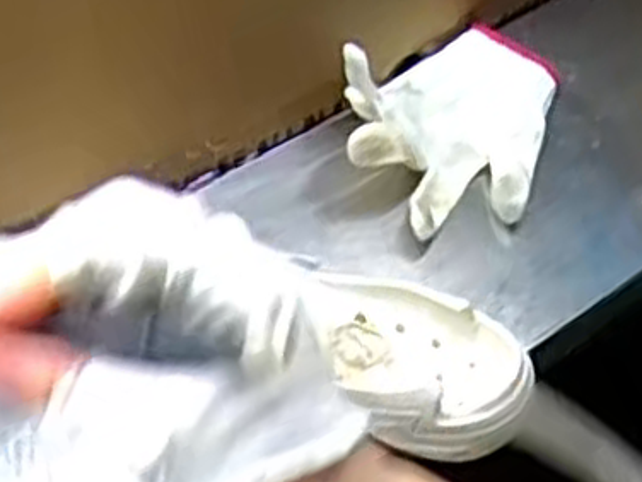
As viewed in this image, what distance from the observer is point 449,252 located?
71.9 cm

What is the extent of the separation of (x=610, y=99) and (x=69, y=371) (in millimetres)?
608

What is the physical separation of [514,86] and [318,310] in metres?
0.241

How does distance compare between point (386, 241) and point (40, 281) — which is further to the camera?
point (386, 241)

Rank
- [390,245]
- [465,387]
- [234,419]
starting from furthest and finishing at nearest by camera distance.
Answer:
[390,245] > [465,387] > [234,419]

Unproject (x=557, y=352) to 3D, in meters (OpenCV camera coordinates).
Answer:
(0.143, 0.068, 0.703)

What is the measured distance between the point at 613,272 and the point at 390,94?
192 millimetres

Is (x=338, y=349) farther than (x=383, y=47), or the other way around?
(x=383, y=47)

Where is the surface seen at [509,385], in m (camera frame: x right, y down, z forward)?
(0.099, 0.075, 0.607)

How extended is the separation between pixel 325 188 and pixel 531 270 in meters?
0.142

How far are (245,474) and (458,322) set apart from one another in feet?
1.151

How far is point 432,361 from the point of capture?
2.093ft

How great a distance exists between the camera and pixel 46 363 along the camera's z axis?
311 mm

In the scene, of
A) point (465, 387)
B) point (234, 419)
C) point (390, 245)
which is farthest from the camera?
point (390, 245)

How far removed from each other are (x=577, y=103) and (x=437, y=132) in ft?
0.365

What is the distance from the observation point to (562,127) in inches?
31.60

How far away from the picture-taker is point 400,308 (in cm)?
65.0

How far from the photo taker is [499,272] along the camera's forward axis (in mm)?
713

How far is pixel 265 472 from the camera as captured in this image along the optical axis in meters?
0.304

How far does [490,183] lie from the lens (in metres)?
0.752

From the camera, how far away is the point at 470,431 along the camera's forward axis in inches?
23.13

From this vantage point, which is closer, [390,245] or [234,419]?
[234,419]

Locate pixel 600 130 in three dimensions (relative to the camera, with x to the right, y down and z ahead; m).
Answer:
(0.196, -0.078, 0.817)
